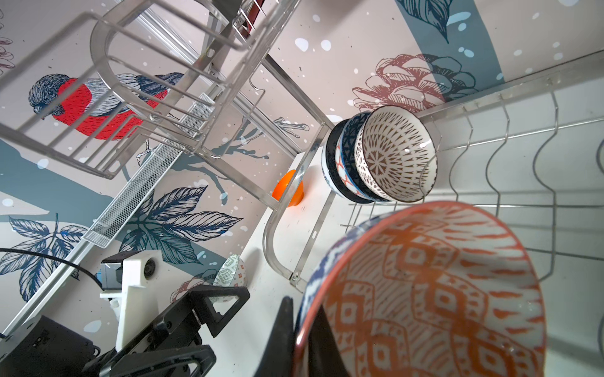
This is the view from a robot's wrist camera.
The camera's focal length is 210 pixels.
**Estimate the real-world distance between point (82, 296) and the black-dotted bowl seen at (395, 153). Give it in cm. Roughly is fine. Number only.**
81

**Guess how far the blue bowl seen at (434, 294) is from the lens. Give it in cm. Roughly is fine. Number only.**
13

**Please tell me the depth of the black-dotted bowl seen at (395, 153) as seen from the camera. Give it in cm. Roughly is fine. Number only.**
30

